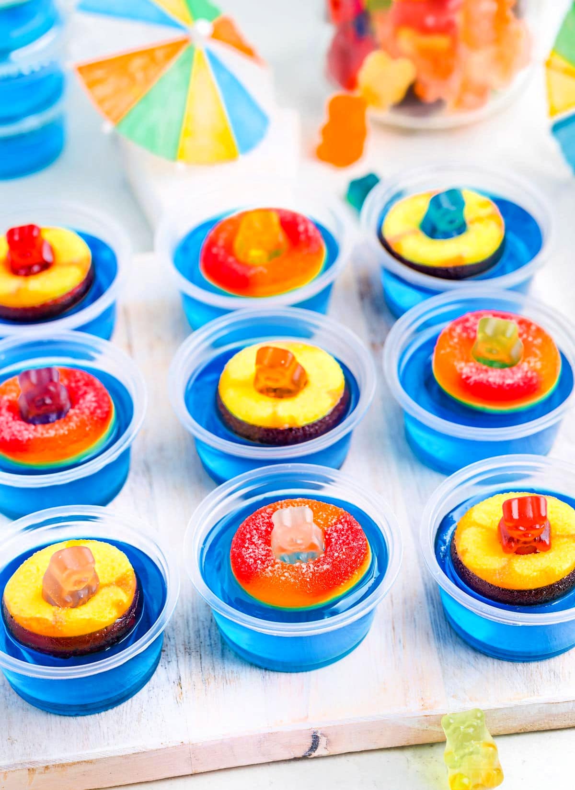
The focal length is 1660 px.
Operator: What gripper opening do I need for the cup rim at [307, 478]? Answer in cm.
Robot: ~6.2cm
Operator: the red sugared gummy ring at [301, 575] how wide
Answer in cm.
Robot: ~3.9cm
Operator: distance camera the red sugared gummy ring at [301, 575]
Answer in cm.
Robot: ~45.5cm
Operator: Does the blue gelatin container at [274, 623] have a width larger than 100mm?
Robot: No
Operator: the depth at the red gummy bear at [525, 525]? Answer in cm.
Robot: ~44.9cm
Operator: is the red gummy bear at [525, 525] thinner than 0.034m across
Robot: Yes
